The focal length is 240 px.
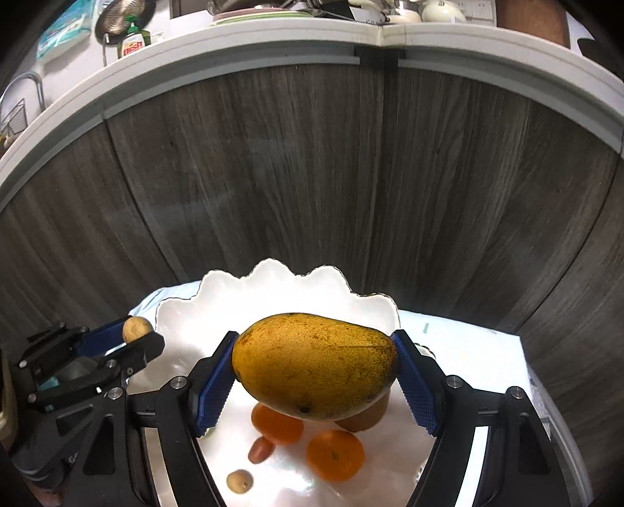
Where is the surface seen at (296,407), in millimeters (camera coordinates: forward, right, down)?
(87, -8, 57)

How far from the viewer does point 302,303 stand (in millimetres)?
240

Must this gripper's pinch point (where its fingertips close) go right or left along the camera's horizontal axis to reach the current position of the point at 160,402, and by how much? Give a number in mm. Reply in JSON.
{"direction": "left", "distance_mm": 53}

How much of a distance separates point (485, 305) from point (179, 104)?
534 millimetres

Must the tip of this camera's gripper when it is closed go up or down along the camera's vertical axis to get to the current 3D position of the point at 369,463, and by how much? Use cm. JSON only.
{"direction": "down", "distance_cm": 13.0}

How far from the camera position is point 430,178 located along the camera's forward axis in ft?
1.088

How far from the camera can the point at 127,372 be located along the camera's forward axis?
0.099 m

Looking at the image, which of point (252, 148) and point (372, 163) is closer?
point (252, 148)

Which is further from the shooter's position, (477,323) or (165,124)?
(477,323)

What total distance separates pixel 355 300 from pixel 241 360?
0.474ft

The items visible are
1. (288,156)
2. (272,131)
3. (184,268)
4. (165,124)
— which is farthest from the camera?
(184,268)

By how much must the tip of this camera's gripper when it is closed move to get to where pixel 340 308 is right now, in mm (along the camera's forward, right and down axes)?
(97, 22, 1)

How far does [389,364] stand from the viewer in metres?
0.095

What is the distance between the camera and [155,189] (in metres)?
0.290

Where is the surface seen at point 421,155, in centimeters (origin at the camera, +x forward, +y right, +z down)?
(33.0, 16.9, -18.2)

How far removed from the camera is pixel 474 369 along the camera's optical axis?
210 mm

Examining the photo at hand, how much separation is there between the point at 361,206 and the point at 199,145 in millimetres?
348

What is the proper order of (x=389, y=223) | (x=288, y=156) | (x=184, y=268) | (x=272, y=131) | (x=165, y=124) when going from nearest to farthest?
(x=165, y=124) < (x=272, y=131) < (x=288, y=156) < (x=184, y=268) < (x=389, y=223)

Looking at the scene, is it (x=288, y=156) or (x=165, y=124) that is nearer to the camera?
(x=165, y=124)

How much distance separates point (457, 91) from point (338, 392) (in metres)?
0.353

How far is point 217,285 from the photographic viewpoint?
23.6cm

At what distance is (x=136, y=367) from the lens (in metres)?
0.107

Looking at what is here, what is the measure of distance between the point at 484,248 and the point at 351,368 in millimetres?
304

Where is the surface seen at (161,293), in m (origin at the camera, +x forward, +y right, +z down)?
(0.307, -0.233, 0.037)

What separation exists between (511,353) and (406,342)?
240 millimetres

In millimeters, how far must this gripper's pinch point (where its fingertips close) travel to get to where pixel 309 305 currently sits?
109

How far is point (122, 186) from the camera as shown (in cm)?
25.6
